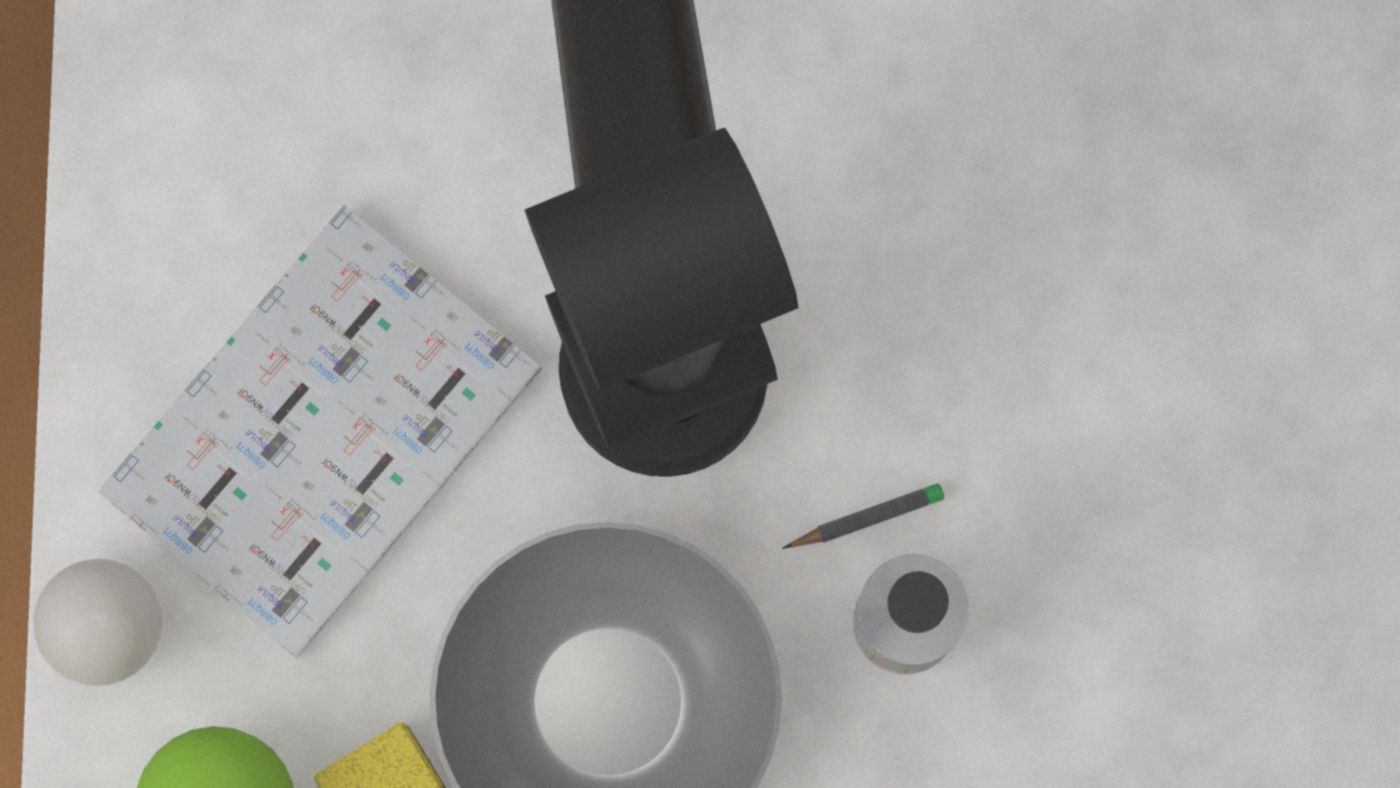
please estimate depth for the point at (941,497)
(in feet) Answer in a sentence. I'd say 5.9 feet.
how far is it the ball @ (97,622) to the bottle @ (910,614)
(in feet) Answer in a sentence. I get 1.4 feet.
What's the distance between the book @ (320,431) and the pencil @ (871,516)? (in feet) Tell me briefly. Roughly 1.0 feet in a straight line.
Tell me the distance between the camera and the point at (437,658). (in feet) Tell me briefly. About 5.8 feet.
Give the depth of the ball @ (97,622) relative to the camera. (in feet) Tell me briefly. Maybe 5.7 feet.
